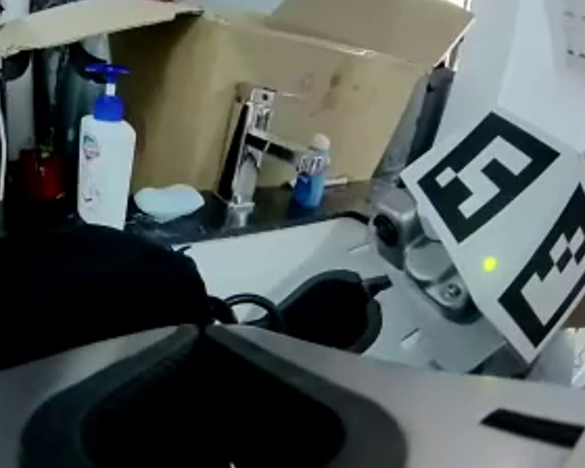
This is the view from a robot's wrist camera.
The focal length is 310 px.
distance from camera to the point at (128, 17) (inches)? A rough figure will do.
About 10 inches.

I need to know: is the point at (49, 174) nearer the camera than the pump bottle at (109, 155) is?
No.

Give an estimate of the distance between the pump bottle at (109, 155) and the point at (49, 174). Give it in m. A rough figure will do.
About 0.65 metres.

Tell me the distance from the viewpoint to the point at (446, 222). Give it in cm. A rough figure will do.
About 14 centimetres.

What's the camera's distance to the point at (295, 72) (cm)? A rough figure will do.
About 44 centimetres.

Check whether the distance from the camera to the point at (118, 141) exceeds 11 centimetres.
Yes.

